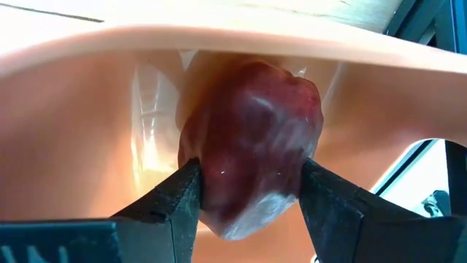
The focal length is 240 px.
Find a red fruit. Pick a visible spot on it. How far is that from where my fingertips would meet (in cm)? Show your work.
Where the fingertips would meet: at (255, 172), depth ≈ 10.9 cm
Red fruit: at (251, 146), depth ≈ 9.0 cm
Ahead = object depth − fingertip depth = 9.0 − 10.9 = -1.9 cm
Right of the fingertips ≈ -0.3 cm
Down from the fingertips ≈ -1.3 cm
Straight-line distance = √(ahead² + right² + down²) = √((-1.9)² + (-0.3)² + (-1.3)²) = 2.3 cm
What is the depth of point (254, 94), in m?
0.090
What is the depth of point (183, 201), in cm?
6.9
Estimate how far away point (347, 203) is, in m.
0.067
